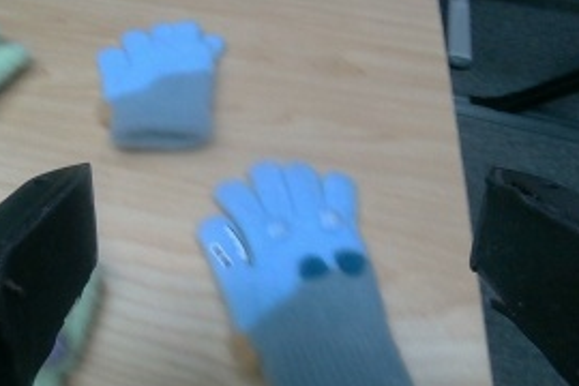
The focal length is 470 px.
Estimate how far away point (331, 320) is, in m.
0.194
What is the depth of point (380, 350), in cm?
18.6
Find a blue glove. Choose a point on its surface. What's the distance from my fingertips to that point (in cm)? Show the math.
Where the fingertips would meet: pixel (274, 196), depth ≈ 11.2 cm
Blue glove: pixel (159, 86), depth ≈ 29.3 cm
Forward = object depth - fingertip depth = 29.3 - 11.2 = 18.1 cm
Right of the fingertips ≈ -5.7 cm
Down from the fingertips ≈ -5.8 cm
Straight-line distance = √(forward² + right² + down²) = √(18.1² + (-5.7)² + (-5.8)²) = 19.8 cm
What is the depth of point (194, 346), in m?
0.200
